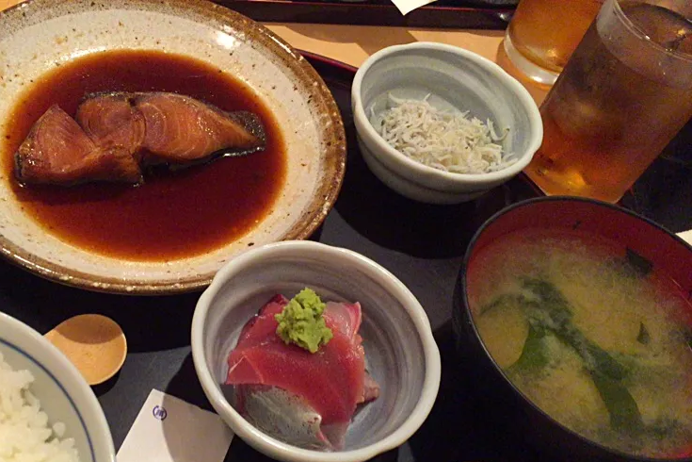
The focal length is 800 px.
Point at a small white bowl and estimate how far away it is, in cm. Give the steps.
Pixel: (378, 329)
Edge pixels: (211, 286), (433, 397)
Apparent size = √((433 − 211)² + (397 − 286)²) = 248 px
True size ≈ 10.9 cm
Depth = focal length × true size / apparent size = 800 × 10.9 / 248 = 35.2 cm
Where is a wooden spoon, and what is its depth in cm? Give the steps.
Pixel: (91, 345)
Edge pixels: (58, 324), (122, 365)
Apparent size = √((122 − 58)² + (365 − 324)²) = 76 px
True size ≈ 3.4 cm
Depth = focal length × true size / apparent size = 800 × 3.4 / 76 = 35.8 cm
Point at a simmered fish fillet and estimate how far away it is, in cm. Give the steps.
Pixel: (132, 138)
Edge pixels: (17, 151), (260, 123)
Apparent size = √((260 − 17)² + (151 − 123)²) = 245 px
True size ≈ 13.9 cm
Depth = focal length × true size / apparent size = 800 × 13.9 / 245 = 45.4 cm
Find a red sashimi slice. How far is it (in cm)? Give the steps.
Pixel: (307, 369)
Edge pixels: (239, 338), (377, 393)
Apparent size = √((377 − 239)² + (393 − 338)²) = 149 px
True size ≈ 6.1 cm
Depth = focal length × true size / apparent size = 800 × 6.1 / 149 = 32.8 cm
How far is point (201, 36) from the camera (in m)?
0.510
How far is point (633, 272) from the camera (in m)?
0.379
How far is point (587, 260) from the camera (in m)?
0.385
